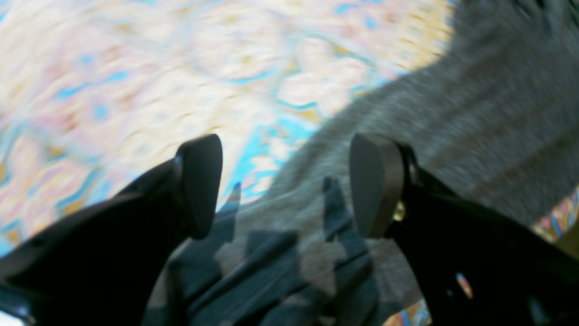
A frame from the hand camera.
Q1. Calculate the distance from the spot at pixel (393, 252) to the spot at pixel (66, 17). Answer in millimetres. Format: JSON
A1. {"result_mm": 340}

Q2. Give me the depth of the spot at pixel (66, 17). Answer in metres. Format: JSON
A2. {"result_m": 0.208}

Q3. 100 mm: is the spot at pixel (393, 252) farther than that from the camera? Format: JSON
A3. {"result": true}

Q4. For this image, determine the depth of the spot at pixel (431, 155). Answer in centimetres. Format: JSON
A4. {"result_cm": 21.3}

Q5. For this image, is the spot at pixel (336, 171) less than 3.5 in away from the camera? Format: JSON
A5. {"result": false}

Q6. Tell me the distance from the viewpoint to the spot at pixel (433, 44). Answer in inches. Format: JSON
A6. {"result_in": 9.4}

